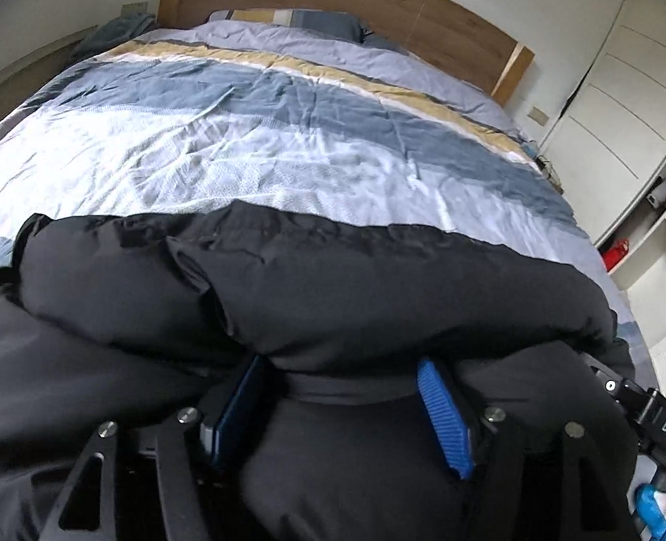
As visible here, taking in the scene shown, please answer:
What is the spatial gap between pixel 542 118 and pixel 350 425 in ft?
6.676

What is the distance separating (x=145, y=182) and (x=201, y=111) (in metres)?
0.203

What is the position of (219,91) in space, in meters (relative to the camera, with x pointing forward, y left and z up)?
(0.463, 0.222, 0.346)

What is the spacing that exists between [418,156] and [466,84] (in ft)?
2.891

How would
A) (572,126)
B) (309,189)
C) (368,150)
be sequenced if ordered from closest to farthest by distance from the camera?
(309,189) < (368,150) < (572,126)

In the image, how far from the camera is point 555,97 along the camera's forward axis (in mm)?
1175

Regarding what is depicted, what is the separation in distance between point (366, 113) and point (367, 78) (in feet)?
1.322

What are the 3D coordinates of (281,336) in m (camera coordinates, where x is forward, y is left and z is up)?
(0.113, 0.020, -0.026)

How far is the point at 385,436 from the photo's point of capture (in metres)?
0.100

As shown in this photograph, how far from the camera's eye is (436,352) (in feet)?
0.391

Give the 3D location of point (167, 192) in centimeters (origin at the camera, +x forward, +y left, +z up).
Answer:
(27.0, 17.6, 8.4)

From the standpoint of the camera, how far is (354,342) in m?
0.112

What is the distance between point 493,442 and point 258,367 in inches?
3.45

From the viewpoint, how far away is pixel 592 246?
2.043 feet

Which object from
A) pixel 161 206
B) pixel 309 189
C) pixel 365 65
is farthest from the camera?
pixel 365 65

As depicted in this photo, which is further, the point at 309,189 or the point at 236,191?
the point at 309,189

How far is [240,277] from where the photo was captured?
0.384 feet

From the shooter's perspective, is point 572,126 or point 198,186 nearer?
point 198,186

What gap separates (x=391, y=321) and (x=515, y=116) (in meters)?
1.864

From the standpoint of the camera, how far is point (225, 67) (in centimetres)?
57.1

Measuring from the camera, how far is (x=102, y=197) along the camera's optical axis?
0.238m

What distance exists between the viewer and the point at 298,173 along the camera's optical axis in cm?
35.4
